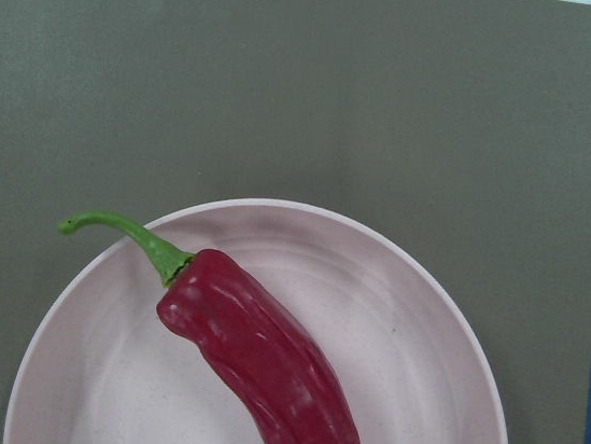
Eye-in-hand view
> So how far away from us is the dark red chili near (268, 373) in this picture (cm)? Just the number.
18.8
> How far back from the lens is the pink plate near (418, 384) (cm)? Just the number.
21.7
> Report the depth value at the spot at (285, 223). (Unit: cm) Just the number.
21.8
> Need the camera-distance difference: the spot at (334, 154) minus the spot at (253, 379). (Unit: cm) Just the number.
5.3
